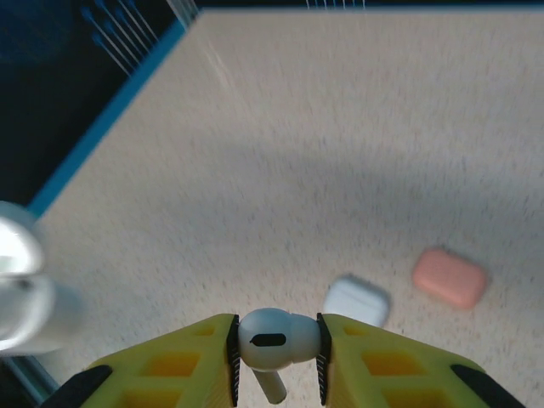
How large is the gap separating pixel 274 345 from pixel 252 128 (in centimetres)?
45.8

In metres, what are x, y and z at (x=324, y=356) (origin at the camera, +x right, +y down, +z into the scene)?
(0.013, 0.037, 0.082)

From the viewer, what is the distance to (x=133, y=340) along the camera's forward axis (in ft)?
1.334

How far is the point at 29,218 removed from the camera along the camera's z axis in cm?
8.8

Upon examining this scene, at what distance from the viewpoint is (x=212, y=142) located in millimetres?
527

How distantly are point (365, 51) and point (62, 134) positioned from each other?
0.587 meters

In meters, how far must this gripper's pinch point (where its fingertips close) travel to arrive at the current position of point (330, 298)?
0.251

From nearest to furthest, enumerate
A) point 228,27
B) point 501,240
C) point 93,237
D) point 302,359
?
1. point 302,359
2. point 501,240
3. point 93,237
4. point 228,27

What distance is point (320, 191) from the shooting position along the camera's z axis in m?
0.416

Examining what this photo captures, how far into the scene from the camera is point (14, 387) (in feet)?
1.347

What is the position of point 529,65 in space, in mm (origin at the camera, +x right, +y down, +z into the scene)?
(309, -172, 399)

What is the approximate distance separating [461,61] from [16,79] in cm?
70.5

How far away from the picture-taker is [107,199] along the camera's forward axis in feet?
1.805

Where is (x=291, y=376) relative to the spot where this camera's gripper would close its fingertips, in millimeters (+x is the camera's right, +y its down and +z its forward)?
(17, 132, 233)

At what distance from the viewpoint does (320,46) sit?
548mm

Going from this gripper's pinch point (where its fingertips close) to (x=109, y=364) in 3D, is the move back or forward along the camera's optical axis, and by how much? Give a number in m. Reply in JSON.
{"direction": "back", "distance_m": 0.030}

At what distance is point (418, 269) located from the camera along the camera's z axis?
316 mm

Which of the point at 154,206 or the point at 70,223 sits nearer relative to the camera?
the point at 154,206

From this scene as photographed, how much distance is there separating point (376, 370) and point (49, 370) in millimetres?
507

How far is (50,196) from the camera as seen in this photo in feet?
2.034

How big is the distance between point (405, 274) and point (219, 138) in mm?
337

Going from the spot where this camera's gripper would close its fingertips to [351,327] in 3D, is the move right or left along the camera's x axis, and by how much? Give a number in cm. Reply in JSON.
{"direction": "right", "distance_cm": 1.7}

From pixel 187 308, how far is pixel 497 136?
1.347 ft

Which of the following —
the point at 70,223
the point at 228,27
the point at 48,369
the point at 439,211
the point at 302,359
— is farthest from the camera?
the point at 228,27

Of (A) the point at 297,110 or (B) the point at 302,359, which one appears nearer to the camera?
(B) the point at 302,359

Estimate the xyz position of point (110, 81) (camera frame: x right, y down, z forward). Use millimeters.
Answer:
(-344, -268, 700)

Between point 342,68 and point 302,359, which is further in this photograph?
point 342,68
